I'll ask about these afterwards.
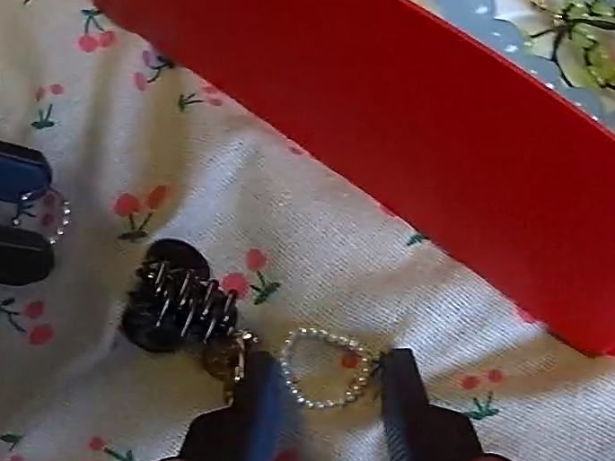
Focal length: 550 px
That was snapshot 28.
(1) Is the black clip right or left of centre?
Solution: left
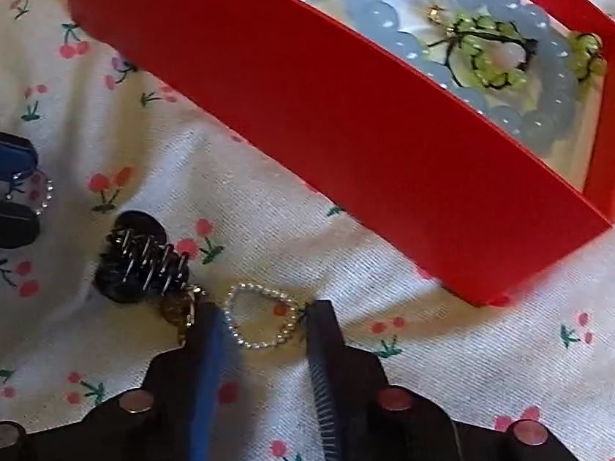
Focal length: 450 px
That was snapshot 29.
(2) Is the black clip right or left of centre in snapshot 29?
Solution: left
